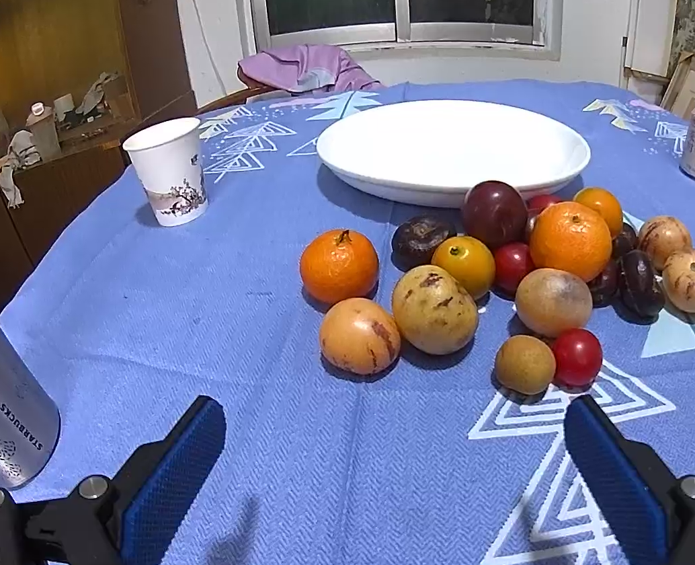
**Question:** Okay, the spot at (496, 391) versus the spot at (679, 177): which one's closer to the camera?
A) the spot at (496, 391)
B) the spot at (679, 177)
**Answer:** A)

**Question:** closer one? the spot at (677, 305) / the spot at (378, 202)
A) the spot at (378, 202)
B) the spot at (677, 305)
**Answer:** B)

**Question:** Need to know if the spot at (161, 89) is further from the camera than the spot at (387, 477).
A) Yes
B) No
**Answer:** A)

